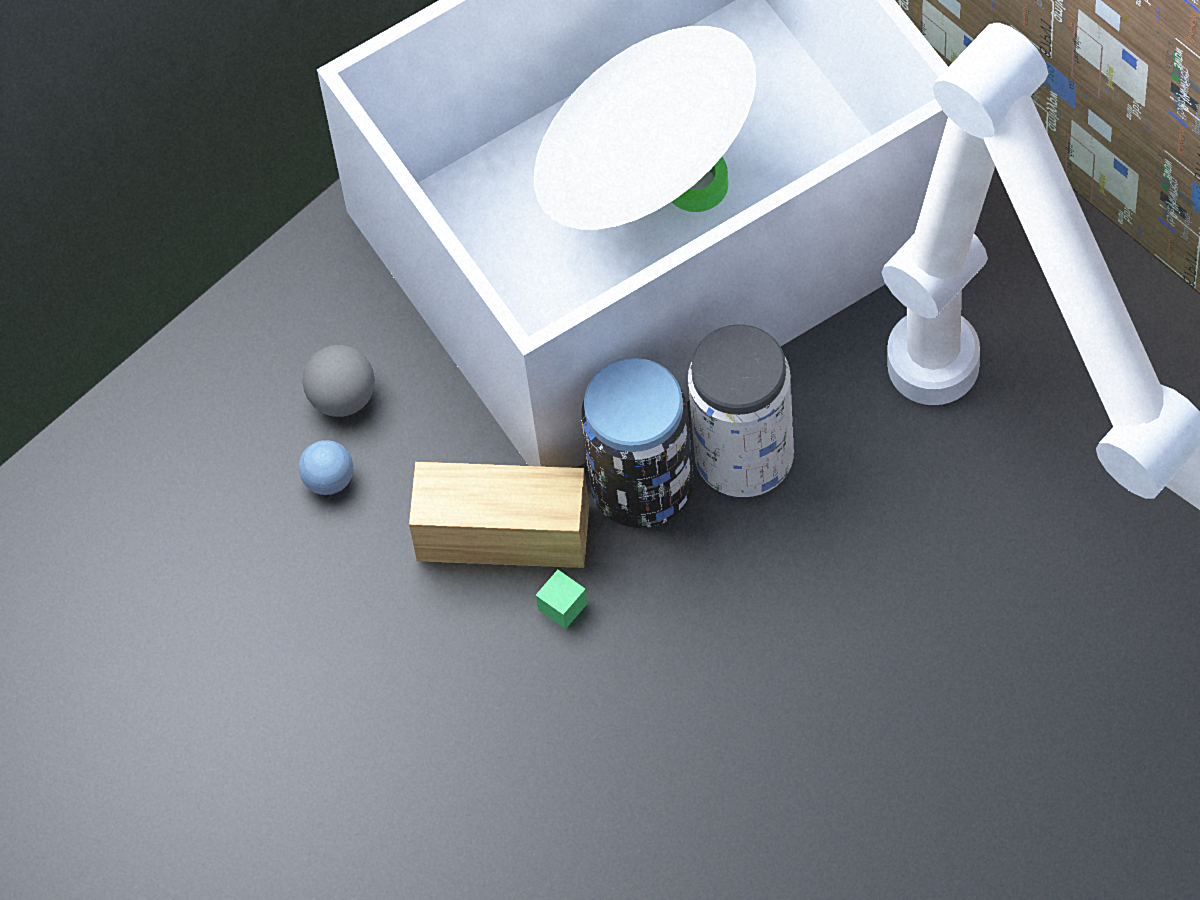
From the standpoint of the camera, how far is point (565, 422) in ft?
12.02

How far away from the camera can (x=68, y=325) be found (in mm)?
4285

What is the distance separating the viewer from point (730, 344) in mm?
3605

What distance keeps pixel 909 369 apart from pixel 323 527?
474 mm

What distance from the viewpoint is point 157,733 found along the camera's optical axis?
11.990 feet

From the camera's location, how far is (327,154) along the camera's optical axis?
4.43 metres

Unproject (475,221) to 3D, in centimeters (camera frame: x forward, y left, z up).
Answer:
(384.0, 10.0, 18.4)

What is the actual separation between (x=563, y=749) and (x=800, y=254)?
0.42 meters

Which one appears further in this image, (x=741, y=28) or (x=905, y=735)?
(x=741, y=28)

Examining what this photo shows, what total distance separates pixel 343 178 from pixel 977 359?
1.721ft

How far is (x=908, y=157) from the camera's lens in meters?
3.64

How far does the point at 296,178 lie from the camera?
4.42m

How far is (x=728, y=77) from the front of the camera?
12.135ft

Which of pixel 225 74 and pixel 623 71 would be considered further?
pixel 225 74

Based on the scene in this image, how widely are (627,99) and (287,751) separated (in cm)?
58.3

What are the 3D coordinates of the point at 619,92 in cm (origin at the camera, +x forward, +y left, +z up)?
(376.8, -1.5, 28.3)

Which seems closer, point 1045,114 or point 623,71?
point 623,71
